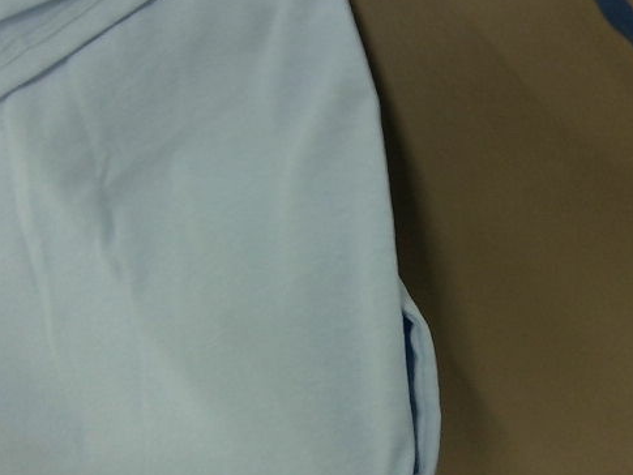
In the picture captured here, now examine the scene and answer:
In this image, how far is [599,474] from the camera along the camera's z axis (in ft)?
0.789

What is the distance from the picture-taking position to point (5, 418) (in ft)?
1.035

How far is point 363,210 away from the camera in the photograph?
0.775 feet

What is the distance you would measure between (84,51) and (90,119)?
0.031 metres

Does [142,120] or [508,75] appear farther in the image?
[142,120]

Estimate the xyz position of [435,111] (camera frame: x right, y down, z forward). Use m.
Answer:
(0.048, -0.051, 0.242)

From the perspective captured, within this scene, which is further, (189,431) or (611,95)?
(189,431)

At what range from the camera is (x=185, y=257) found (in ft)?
0.894

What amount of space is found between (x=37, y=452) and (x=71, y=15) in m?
0.213

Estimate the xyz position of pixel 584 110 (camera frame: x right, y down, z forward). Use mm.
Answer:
(103, -49, 225)

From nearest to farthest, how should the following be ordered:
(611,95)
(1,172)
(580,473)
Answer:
(611,95)
(580,473)
(1,172)

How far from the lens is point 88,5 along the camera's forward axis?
27.5 centimetres

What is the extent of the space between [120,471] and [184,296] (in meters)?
0.094

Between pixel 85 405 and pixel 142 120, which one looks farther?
pixel 85 405

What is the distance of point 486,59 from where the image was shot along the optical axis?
0.767 feet

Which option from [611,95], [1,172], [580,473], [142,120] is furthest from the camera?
[1,172]

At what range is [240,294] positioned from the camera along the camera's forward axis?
26.1cm

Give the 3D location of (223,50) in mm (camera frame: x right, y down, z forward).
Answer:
(-40, -81, 261)

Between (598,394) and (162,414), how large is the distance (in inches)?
7.45

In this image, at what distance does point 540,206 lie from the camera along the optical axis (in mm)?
234

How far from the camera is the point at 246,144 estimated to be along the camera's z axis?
0.261 metres

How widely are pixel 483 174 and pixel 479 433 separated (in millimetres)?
109

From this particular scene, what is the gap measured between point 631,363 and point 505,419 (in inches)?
2.15
